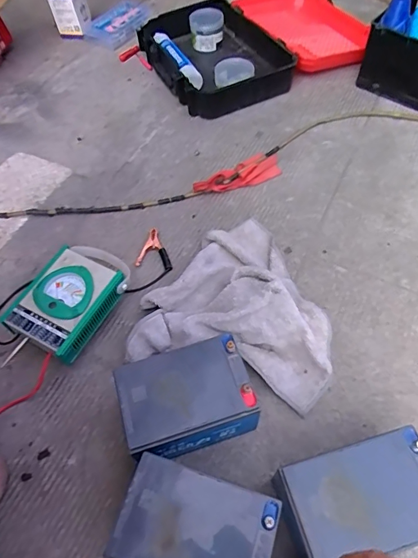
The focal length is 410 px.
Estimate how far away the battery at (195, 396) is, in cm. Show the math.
Edge pixels: (122, 420), (249, 379)
Actual size ≈ 16.2 cm
Size in pixels = √((249 − 122)² + (420 − 379)²) = 133 px
Distance from the camera = focal length × actual size ÷ size in pixels = 410 × 16.2 ÷ 133 = 49.9 cm
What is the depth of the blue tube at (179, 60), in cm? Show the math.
Edge pixels: (156, 32), (202, 86)
Actual size ≈ 16.1 cm
Size in pixels = √((202 − 156)² + (86 − 32)²) = 71 px
Distance from the camera = focal length × actual size ÷ size in pixels = 410 × 16.1 ÷ 71 = 93.0 cm
